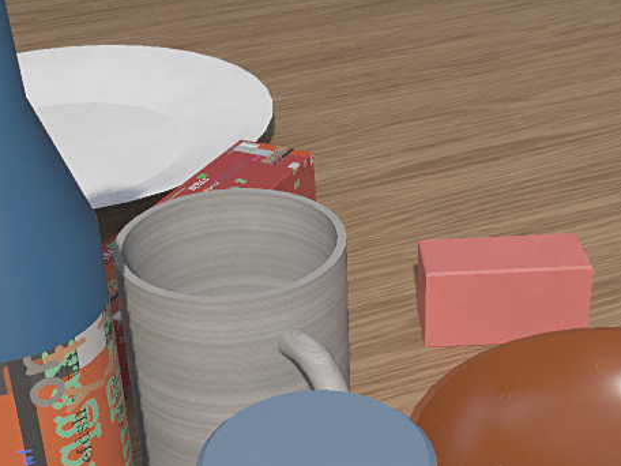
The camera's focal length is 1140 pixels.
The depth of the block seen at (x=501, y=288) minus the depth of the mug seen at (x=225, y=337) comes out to 131 mm.
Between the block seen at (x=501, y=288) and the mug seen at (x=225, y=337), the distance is 171 mm.
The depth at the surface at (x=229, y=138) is 680 mm.
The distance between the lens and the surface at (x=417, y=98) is 764 mm.
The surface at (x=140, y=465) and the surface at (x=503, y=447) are 140 mm apart.
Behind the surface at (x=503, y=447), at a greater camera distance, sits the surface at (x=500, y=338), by 82 mm.
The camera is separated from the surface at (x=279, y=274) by 434 mm.
